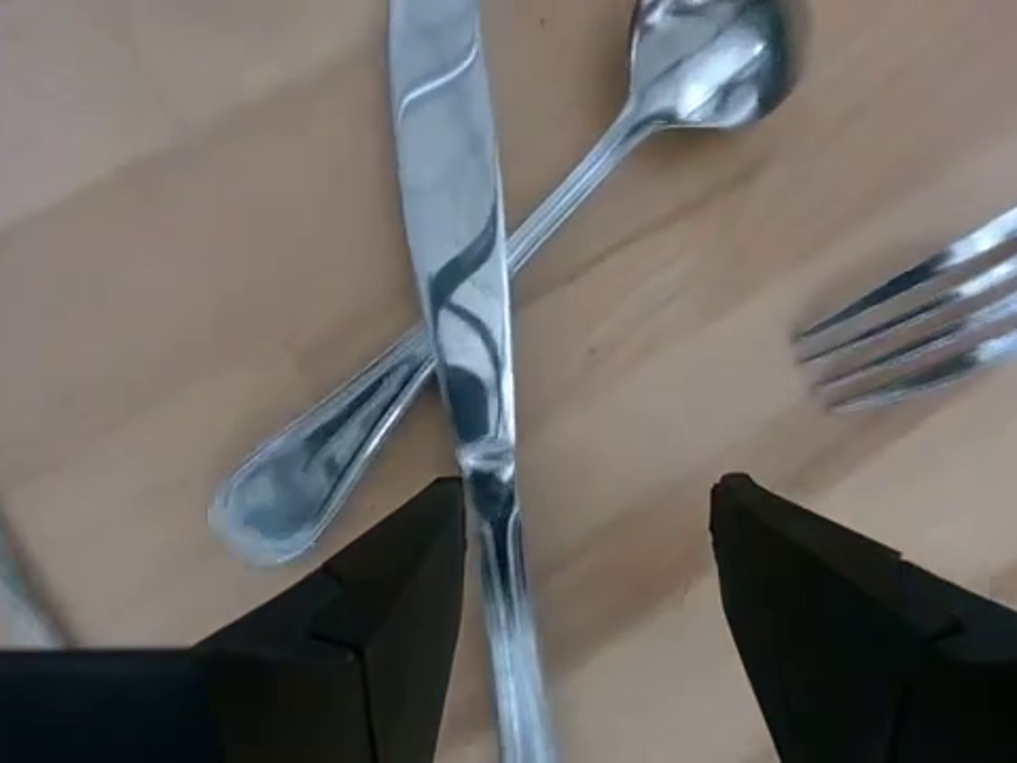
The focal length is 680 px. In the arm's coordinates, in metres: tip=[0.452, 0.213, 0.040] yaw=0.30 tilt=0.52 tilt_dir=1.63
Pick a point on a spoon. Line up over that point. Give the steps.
Spoon: pixel (573, 191)
Going straight down, the gripper lands at: (543, 494)
Gap right in the picture ≈ 0.006 m
Gap up in the picture ≈ 0.066 m
Picture right, in the arm's axes = (cos(yaw), sin(yaw)) = (cos(0.30), sin(0.30)) = (0.955, 0.296)
Picture up, in the arm's axes = (-sin(yaw), cos(yaw)) = (-0.296, 0.955)
Move = gap right × picture right + gap up × picture up = 0.006 × (0.955, 0.296) + 0.066 × (-0.296, 0.955) = (-0.014, 0.065) m
New position = tip + move = (0.452, 0.213) + (-0.014, 0.065) = (0.438, 0.278) m
Length of the move = √((-0.014)² + 0.065²) = 0.066 m
Lined up already (within 0.02 m)? 0.066 ≥ 0.02, so no
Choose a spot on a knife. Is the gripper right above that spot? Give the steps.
Knife: pixel (454, 276)
Going straight down, the gripper lands at: (543, 494)
Gap right in the picture ≈ -0.021 m
Gap up in the picture ≈ 0.044 m
Picture right, in the arm's axes = (cos(yaw), sin(yaw)) = (cos(0.30), sin(0.30)) = (0.955, 0.296)
Picture up, in the arm's axes = (-sin(yaw), cos(yaw)) = (-0.296, 0.955)
Move = gap right × picture right + gap up × picture up = -0.021 × (0.955, 0.296) + 0.044 × (-0.296, 0.955) = (-0.033, 0.036) m
New position = tip + move = (0.452, 0.213) + (-0.033, 0.036) = (0.419, 0.249) m
Length of the move = √((-0.033)² + 0.036²) = 0.049 m
Lined up (within 0.02 m)? 0.049 ≥ 0.02, so no
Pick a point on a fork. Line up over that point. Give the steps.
Fork: pixel (958, 308)
Going straight down, the gripper lands at: (543, 494)
Gap right in the picture ≈ 0.094 m
Gap up in the picture ≈ 0.042 m
Picture right, in the arm's axes = (cos(yaw), sin(yaw)) = (cos(0.30), sin(0.30)) = (0.955, 0.296)
Picture up, in the arm's axes = (-sin(yaw), cos(yaw)) = (-0.296, 0.955)
Move = gap right × picture right + gap up × picture up = 0.094 × (0.955, 0.296) + 0.042 × (-0.296, 0.955) = (0.077, 0.068) m
New position = tip + move = (0.452, 0.213) + (0.077, 0.068) = (0.529, 0.281) m
Length of the move = √(0.077² + 0.068²) = 0.103 m
Lined up already (within 0.02 m)? 0.103 ≥ 0.02, so no
